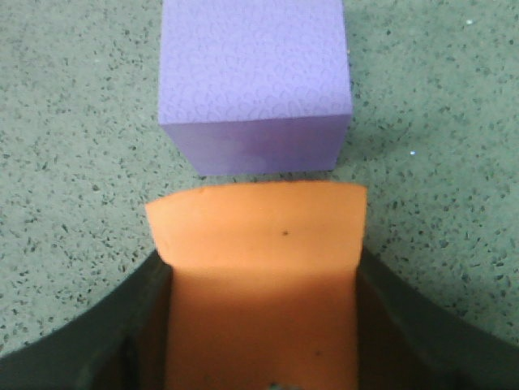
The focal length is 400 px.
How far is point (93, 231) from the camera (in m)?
0.177
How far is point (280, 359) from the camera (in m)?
0.095
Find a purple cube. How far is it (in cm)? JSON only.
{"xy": [255, 95], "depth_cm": 12.3}
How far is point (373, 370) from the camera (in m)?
0.087
